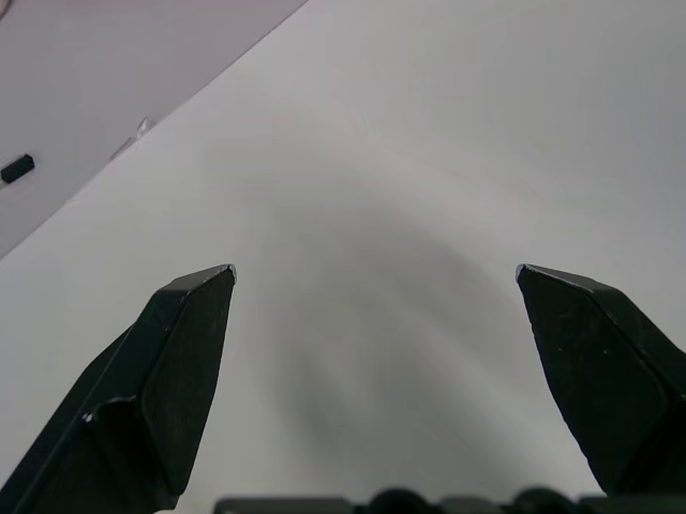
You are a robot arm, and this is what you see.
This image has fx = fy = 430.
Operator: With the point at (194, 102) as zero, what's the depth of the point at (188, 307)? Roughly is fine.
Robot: -21 cm
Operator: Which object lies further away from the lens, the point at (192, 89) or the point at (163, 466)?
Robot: The point at (192, 89)
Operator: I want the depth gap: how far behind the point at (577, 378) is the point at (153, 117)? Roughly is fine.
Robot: 22 cm
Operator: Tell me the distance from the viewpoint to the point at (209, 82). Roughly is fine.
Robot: 29 cm
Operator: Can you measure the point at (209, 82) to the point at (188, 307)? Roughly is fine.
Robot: 26 cm
